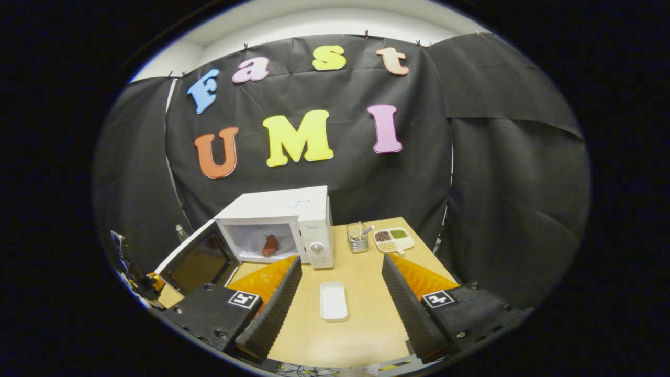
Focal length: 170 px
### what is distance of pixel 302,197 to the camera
Approx. 627 mm.

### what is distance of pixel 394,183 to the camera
Approx. 914 mm.

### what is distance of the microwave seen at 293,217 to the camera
Approx. 481 mm.

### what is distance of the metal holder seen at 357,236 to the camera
Approx. 610 mm.

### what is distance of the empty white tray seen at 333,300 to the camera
Approx. 384 mm.

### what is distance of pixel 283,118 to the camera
Approx. 799 mm.

